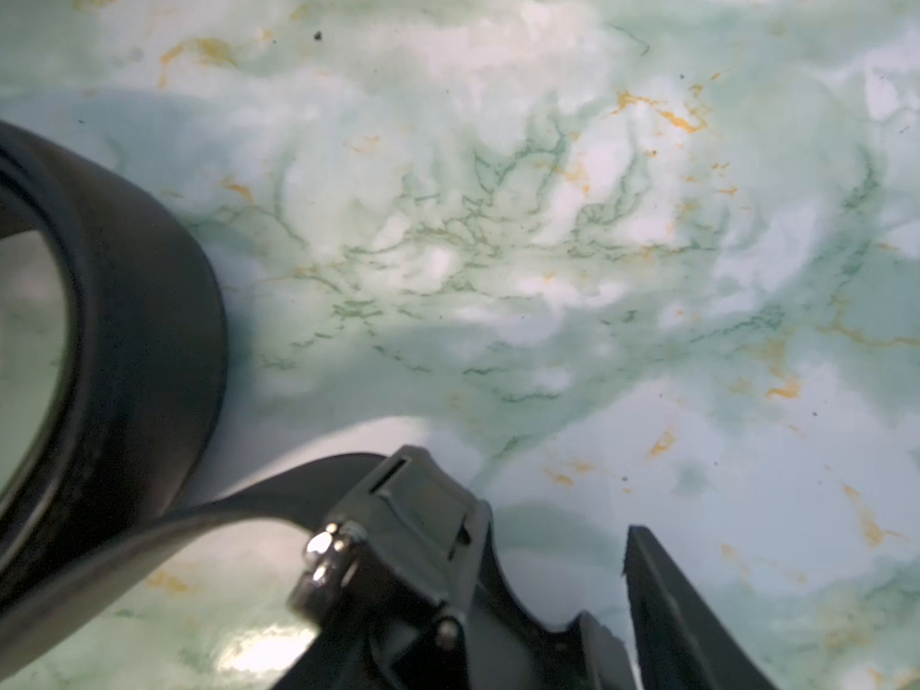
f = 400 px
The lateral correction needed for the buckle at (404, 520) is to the left.
